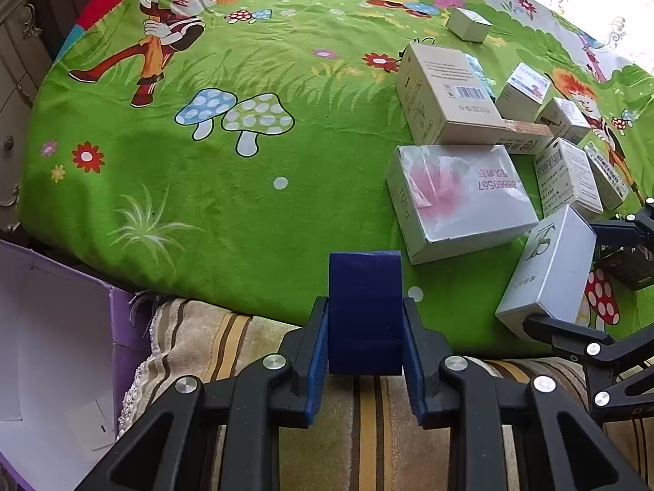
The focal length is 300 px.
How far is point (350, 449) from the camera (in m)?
0.090
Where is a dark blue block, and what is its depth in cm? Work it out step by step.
Location: (366, 282)
Opposite edges: (327, 313), (402, 313)
Apparent span = 402 - 327 = 75 px
Actual span ~ 2.8 cm
Distance from the camera = focal length * actual span / apparent span = 300 * 2.8 / 75 = 11.2 cm
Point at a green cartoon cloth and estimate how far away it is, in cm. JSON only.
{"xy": [218, 124], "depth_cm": 20.4}
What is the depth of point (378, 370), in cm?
10.4
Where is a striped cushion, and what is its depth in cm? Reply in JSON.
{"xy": [363, 464], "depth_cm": 8.6}
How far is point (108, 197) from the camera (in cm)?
16.3
